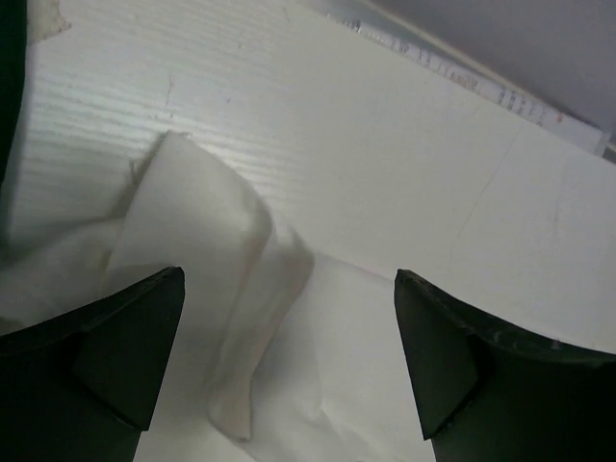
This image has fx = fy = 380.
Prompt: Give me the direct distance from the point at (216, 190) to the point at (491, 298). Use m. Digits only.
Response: 0.232

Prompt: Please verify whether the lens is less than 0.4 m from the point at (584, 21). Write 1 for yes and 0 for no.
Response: 1

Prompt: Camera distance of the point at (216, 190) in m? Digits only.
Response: 0.184

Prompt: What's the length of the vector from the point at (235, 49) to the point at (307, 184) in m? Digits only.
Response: 0.075

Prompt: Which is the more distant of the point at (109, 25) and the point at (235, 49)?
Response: point at (235, 49)

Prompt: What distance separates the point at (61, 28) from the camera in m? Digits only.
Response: 0.146

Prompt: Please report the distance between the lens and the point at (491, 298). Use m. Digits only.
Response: 0.295

